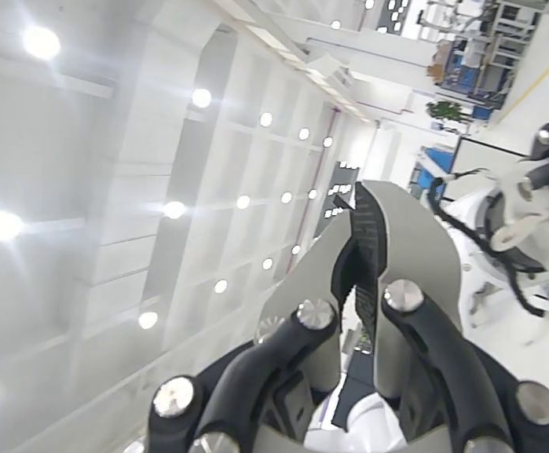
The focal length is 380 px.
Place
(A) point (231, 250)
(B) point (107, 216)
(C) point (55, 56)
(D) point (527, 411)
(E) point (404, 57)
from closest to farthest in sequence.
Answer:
1. (D) point (527, 411)
2. (C) point (55, 56)
3. (B) point (107, 216)
4. (E) point (404, 57)
5. (A) point (231, 250)

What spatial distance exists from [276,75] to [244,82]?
836mm

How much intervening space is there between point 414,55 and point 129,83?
14.622 ft

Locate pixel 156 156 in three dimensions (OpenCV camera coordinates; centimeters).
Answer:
(-141.8, -88.4, 482.6)

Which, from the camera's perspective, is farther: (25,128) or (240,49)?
(240,49)

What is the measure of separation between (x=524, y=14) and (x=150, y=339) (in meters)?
7.44

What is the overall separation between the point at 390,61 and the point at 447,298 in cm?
669.6

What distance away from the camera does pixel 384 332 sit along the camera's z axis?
96 millimetres

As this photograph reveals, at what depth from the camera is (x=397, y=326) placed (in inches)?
3.56

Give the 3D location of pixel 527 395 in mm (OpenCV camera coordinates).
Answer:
(54, 37, 74)

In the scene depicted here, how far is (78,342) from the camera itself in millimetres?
4857

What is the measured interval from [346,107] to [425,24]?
2.11 m

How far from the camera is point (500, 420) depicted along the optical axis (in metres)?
0.07

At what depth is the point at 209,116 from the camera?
5345 mm

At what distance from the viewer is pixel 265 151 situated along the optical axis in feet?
22.19

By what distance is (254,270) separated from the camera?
7789 millimetres

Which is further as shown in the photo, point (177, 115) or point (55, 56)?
point (177, 115)

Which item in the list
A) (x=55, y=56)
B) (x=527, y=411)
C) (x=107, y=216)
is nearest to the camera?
(x=527, y=411)

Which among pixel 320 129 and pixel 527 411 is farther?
pixel 320 129

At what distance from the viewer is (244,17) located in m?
4.51

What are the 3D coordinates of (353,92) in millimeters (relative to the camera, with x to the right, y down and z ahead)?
(1512, -2606, 6930)

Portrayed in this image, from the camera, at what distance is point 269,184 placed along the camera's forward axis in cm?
723.6

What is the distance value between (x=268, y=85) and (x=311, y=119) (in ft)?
4.82
